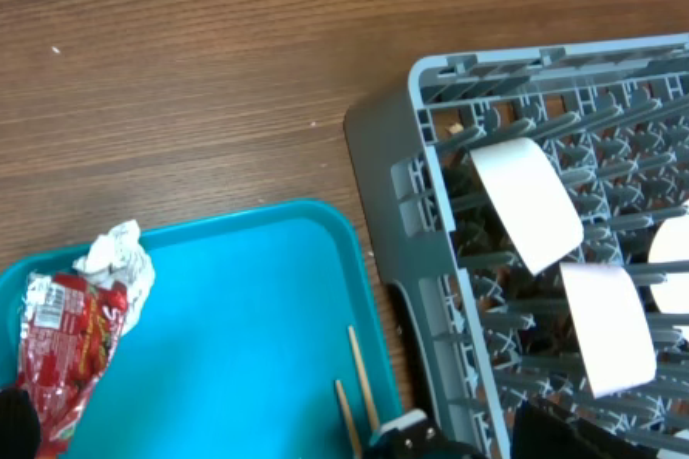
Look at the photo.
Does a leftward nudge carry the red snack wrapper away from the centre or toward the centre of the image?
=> Away from the centre
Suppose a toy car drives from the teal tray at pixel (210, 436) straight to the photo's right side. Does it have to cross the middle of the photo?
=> Yes
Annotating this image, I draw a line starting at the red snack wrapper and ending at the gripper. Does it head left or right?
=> Right
